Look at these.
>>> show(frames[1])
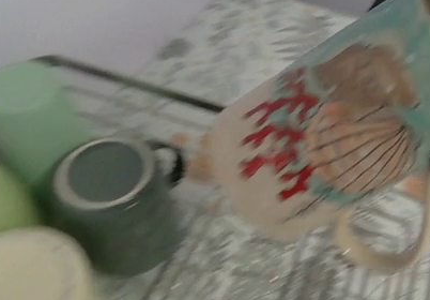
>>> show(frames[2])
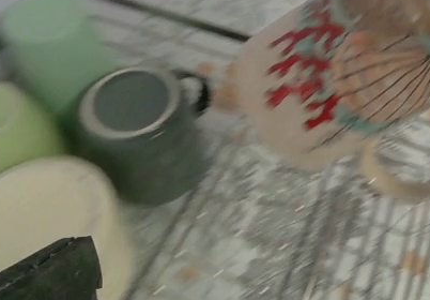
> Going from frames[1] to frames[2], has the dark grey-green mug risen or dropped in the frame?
Risen
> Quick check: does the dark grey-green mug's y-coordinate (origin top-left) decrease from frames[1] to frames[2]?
Yes
